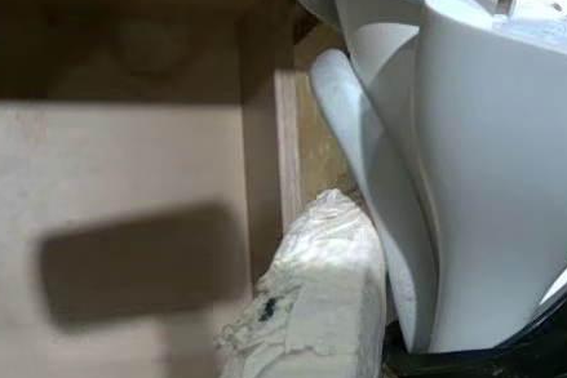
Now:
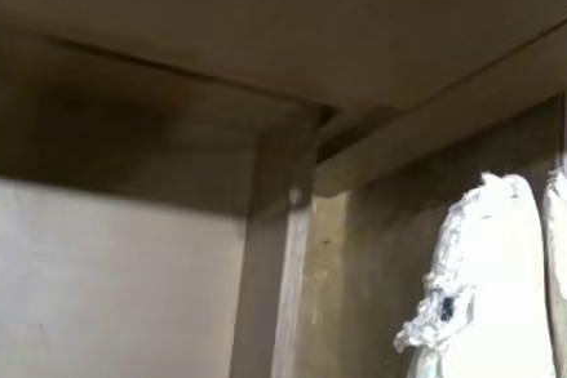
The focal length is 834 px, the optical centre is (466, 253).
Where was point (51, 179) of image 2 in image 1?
[46, 96]
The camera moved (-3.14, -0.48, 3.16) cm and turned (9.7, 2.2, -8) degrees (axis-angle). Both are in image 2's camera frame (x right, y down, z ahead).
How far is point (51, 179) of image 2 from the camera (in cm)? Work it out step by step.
Match in image 1: (46, 96)
Lens distortion: small
With the camera's turn undone = (46, 96) rotated by (-9.7, -2.2, 8) degrees = (32, 178)
Shift in x = 32 - 51 = -19 px
Pixels from centre = 32 - 466 = -434 px
Depth = (focal length · move right - pixels from centre · move ahead) / shift = (834 · (-3.14) - (-434) · 3.16) / (-19) = (-2618.76 - (-1371.44)) / (-19) = -1247.32 / (-19) = 65.6 cm
